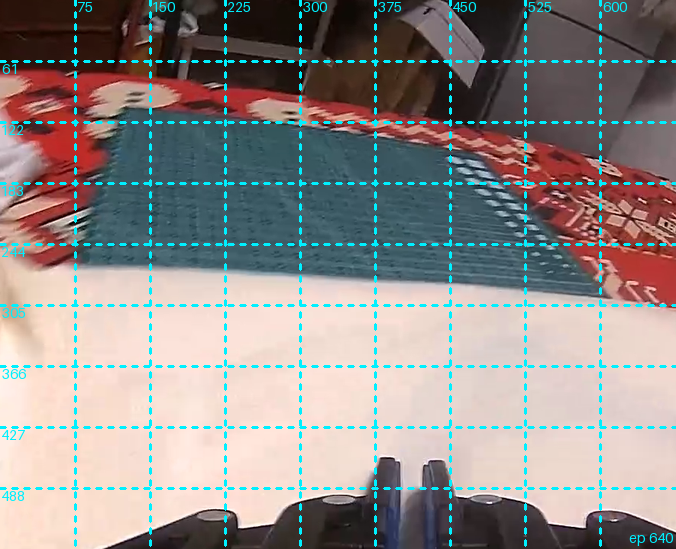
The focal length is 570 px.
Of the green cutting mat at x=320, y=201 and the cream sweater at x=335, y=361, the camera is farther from the green cutting mat.
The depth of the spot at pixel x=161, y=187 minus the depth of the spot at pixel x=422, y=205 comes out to -6.1 centimetres.
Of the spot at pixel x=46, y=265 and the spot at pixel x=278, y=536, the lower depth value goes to the spot at pixel x=278, y=536.
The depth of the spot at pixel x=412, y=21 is 153.5 centimetres.
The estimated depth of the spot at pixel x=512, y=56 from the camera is 155.4 centimetres.
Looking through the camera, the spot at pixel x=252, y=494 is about 15.0 centimetres away.
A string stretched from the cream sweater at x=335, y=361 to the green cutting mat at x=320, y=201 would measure 15.1 centimetres.
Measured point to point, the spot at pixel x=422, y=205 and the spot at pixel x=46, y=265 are 23.1 centimetres apart.
